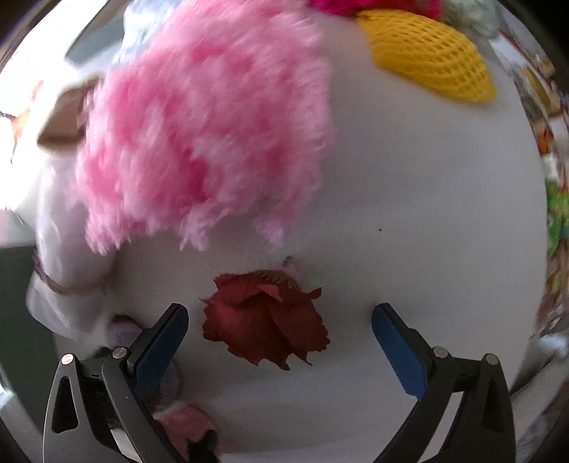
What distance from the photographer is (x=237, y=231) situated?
0.356ft

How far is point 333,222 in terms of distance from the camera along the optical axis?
0.346 ft

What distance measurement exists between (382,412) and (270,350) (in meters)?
0.11

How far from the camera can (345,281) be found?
4.20 inches

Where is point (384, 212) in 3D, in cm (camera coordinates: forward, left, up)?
(10.4, -5.5, 1.6)

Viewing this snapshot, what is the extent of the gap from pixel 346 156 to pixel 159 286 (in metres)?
0.13

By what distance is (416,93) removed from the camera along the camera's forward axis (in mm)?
97

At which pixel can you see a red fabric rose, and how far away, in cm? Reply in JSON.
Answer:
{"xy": [265, 318], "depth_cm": 8.5}

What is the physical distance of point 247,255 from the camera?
0.11m

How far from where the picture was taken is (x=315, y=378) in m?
0.11

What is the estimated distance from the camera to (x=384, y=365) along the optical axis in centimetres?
10.7

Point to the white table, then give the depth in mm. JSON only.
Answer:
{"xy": [409, 220], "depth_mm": 103}

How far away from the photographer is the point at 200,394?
116mm

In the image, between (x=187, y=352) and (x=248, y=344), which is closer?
(x=248, y=344)

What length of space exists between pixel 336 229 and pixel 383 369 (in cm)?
9.2

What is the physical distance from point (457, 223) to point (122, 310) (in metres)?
0.23

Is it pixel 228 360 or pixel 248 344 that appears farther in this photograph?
pixel 228 360

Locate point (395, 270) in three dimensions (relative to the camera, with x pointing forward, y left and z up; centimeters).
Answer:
(10.5, -6.2, -1.4)
